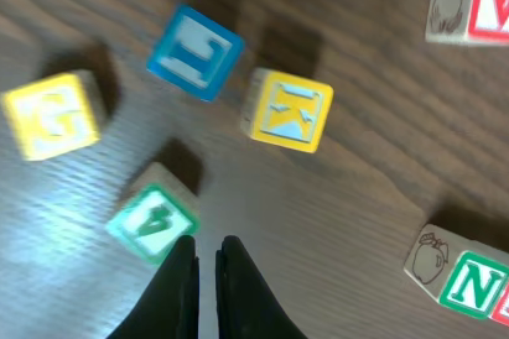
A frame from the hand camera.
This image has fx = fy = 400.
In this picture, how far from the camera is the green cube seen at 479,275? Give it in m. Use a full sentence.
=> The depth of the green cube seen at 479,275 is 0.191 m.
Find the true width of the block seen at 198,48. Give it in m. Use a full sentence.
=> Side to side, the width of the block seen at 198,48 is about 0.031 m.
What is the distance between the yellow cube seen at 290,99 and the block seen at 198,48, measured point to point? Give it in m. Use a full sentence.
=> Measured point to point, the yellow cube seen at 290,99 and the block seen at 198,48 are 0.044 m apart.
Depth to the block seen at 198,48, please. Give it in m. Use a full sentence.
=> The block seen at 198,48 has a depth from the camera of 0.164 m.
